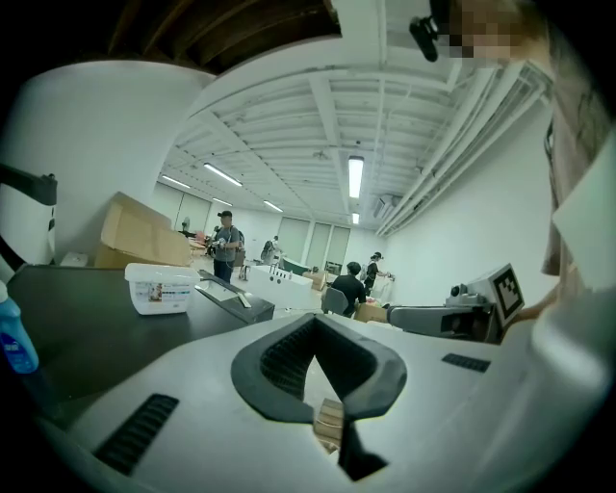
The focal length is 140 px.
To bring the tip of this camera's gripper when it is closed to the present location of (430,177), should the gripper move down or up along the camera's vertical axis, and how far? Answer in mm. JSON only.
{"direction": "up", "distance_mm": 928}

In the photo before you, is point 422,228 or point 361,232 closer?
point 422,228

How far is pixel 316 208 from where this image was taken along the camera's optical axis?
4619 millimetres

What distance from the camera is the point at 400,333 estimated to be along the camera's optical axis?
68mm

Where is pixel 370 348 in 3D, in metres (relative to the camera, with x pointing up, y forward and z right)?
(-0.052, 0.061, 0.030)

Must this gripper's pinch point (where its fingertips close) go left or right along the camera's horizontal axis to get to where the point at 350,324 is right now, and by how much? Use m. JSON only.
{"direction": "right", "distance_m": 0.019}

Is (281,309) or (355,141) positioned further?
(281,309)

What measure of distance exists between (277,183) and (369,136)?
265.2cm

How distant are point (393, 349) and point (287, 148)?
8.900ft

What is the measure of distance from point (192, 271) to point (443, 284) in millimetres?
2310

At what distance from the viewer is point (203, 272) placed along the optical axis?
4.427ft

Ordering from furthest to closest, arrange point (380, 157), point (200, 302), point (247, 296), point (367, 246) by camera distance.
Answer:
1. point (367, 246)
2. point (380, 157)
3. point (247, 296)
4. point (200, 302)

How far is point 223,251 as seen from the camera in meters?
2.237

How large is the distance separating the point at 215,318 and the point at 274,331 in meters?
0.330

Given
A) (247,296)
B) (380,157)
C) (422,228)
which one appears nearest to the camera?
(247,296)

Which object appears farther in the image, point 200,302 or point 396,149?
point 396,149

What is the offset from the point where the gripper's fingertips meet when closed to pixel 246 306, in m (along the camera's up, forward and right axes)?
(-0.391, 0.835, -0.464)

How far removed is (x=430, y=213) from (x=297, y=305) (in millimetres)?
3189

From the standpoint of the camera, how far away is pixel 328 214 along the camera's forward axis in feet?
15.012

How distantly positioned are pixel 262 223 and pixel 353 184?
11.091 ft

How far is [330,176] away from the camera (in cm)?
285.3

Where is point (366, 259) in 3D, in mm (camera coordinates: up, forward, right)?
(-470, 4459, 1779)

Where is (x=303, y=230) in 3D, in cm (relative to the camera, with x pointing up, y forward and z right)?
(46.0, 464.8, -22.3)

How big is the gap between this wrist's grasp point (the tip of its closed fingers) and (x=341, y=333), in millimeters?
33

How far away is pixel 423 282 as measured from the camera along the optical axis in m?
1.924

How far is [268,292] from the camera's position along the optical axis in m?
3.173

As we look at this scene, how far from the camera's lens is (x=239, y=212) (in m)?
4.895
